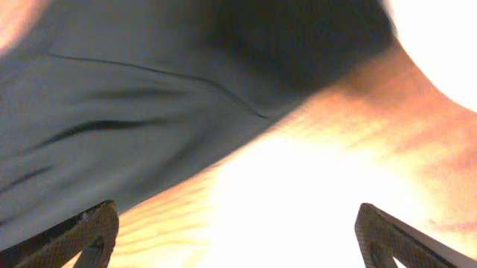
The black fabric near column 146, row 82 is the target. How far do I shift sideways and vertically to align? Measure in m. 0.064 to the left and 0.033 up
